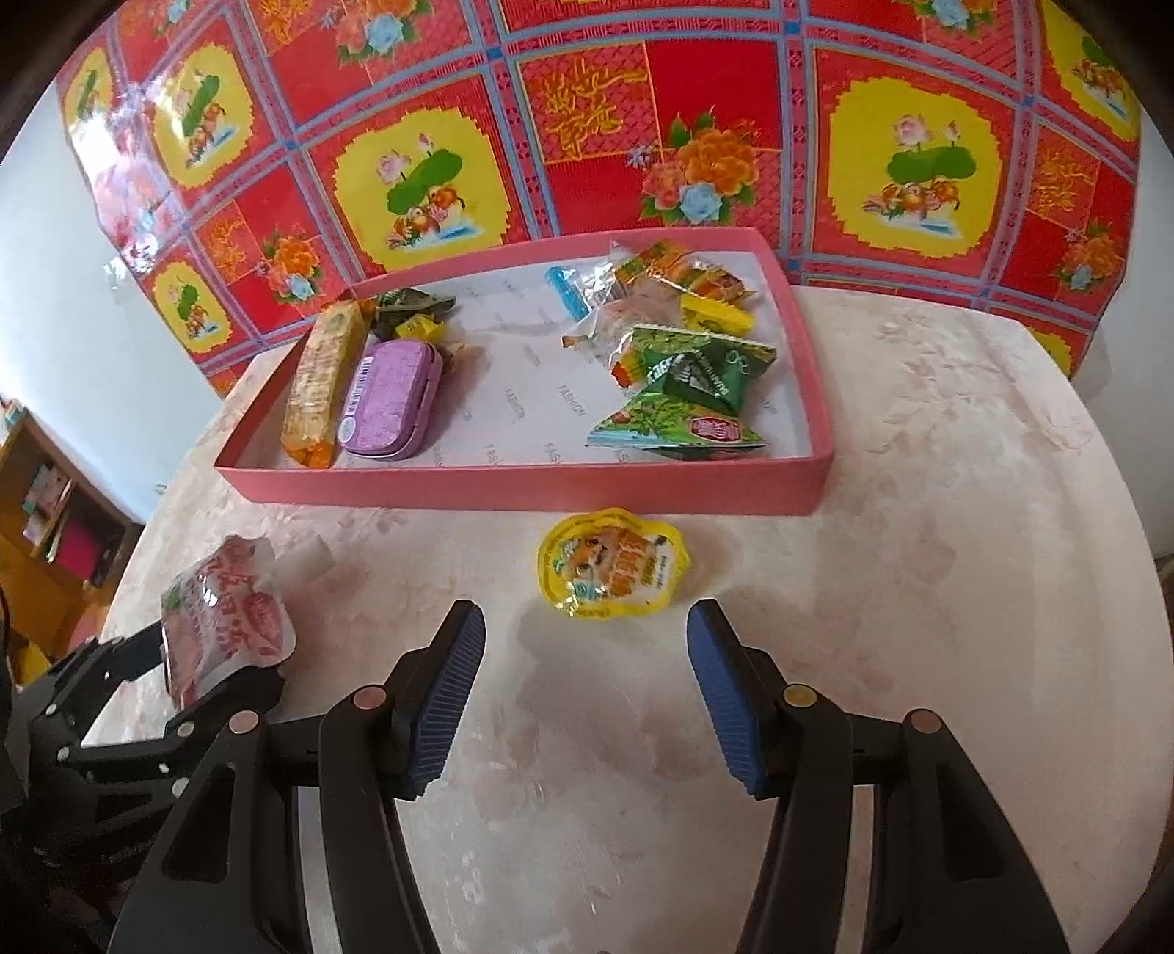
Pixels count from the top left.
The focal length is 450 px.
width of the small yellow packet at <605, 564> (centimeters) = 4.5
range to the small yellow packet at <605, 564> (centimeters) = 12.6
